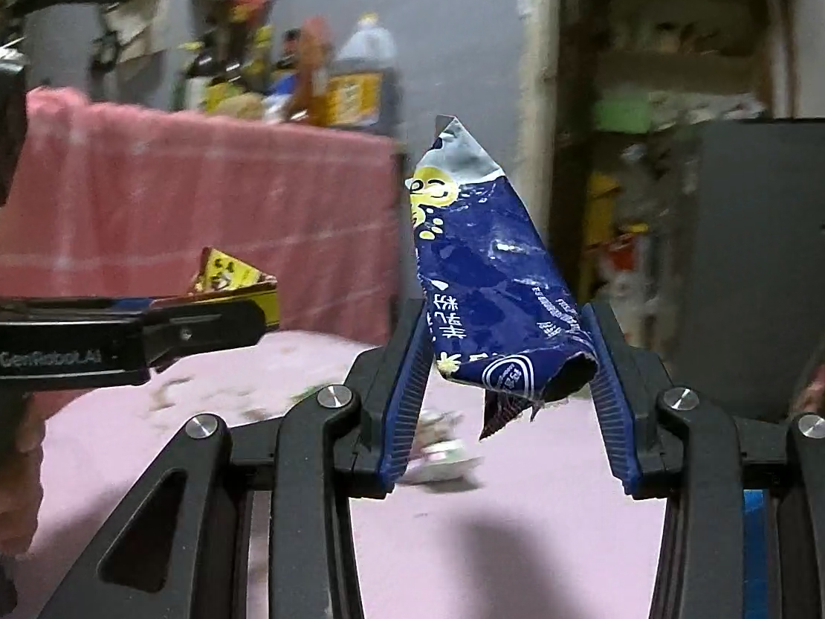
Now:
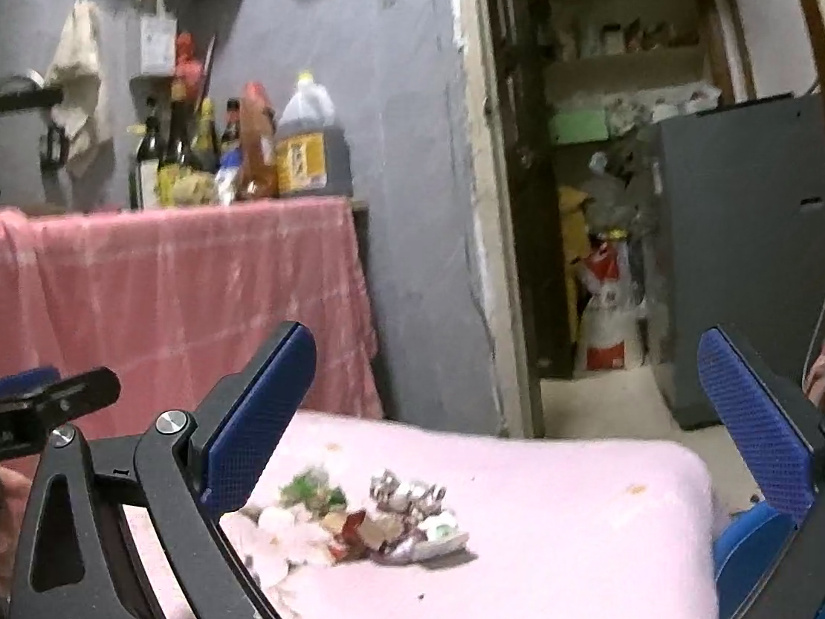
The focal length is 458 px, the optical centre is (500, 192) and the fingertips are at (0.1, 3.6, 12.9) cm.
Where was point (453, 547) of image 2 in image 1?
[457, 473]
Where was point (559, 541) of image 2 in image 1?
[567, 482]
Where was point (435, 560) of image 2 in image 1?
[440, 483]
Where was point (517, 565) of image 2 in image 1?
[525, 497]
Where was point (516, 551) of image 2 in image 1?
[524, 484]
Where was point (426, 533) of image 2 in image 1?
[436, 456]
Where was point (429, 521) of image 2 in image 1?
[441, 446]
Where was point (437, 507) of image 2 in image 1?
[450, 433]
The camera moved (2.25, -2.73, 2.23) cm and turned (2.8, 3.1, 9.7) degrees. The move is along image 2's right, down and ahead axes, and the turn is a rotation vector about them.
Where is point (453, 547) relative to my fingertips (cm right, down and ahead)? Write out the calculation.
In image 1: (457, 473)
Lens distortion: too large to triangulate
Depth by eye ≈ 22.3 cm
Right of the camera ≈ -3.0 cm
Down from the camera ≈ 22.4 cm
From the fingertips = (right, down, depth) − fingertips = (-3.0, 22.4, 22.3) − (0.1, 3.6, 12.9) = (-3.1, 18.8, 9.4) cm
Would the fingertips close on that exact spot? no
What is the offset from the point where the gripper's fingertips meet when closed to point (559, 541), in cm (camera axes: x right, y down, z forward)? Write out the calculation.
In image 1: (567, 482)
Lens distortion: too large to triangulate
Depth by eye ≈ 22.5 cm
Right of the camera ≈ 3.7 cm
Down from the camera ≈ 22.0 cm
From the fingertips = (right, down, depth) − fingertips = (3.7, 22.0, 22.5) − (0.1, 3.6, 12.9) = (3.6, 18.4, 9.6) cm
Would the fingertips close on that exact spot? no
